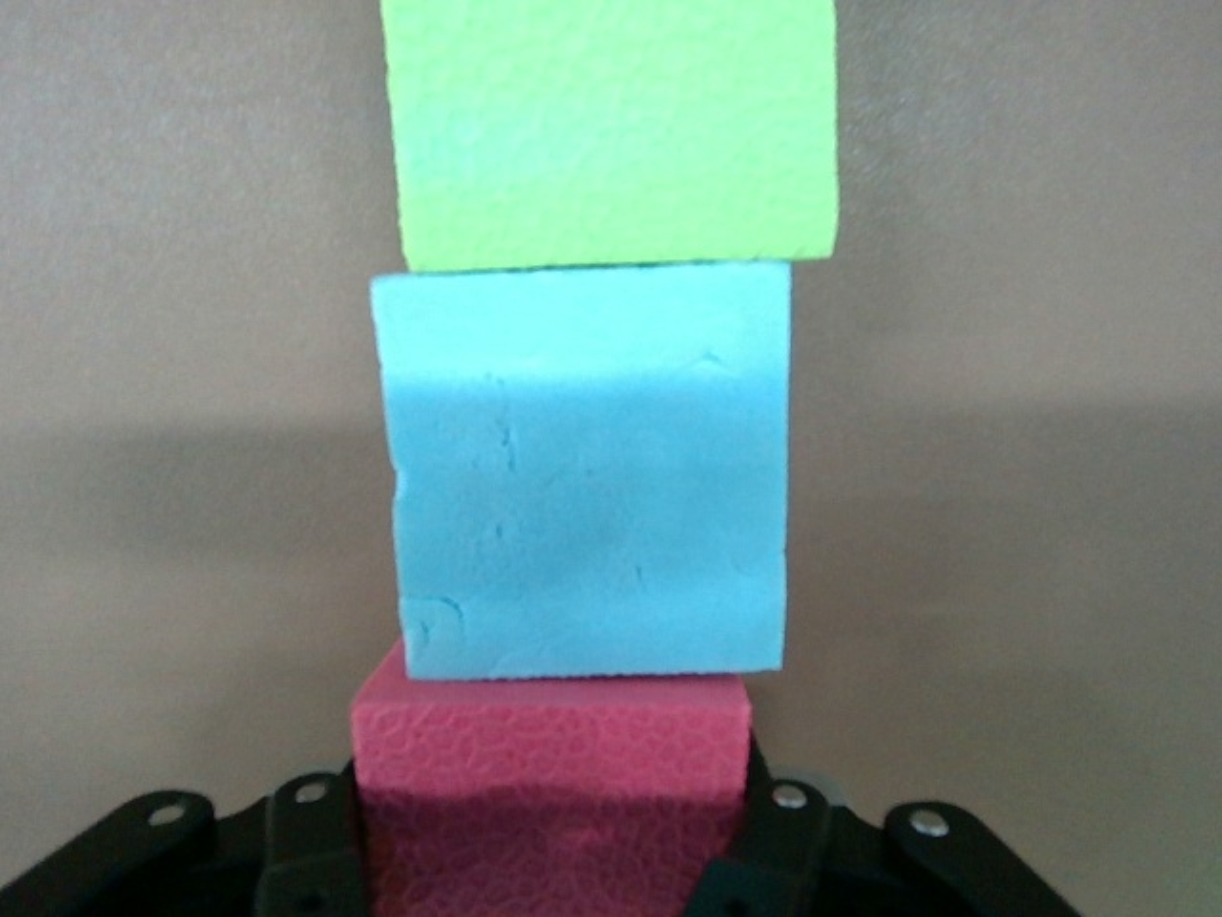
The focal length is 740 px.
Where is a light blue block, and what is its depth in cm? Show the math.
Location: (587, 421)
Endpoints: (580, 269), (592, 674)
Apparent span = √((592 − 580)² + (674 − 269)²) = 405 px
Physical span ≈ 6.0 cm
Depth = focal length × physical span / apparent span = 740 × 6.0 / 405 = 11.0 cm
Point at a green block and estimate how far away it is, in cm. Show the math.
Location: (575, 132)
Endpoints: (393, 136), (834, 130)
Apparent span = √((834 − 393)² + (136 − 130)²) = 441 px
Physical span ≈ 5.6 cm
Depth = focal length × physical span / apparent span = 740 × 5.6 / 441 = 9.4 cm
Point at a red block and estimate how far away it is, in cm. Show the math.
Location: (575, 797)
Endpoints: (358, 781), (743, 781)
Apparent span = 743 − 358 = 385 px
Physical span ≈ 6.0 cm
Depth = focal length × physical span / apparent span = 740 × 6.0 / 385 = 11.5 cm
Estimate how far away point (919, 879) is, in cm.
9.8
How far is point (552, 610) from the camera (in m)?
0.111
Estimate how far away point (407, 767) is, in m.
0.113
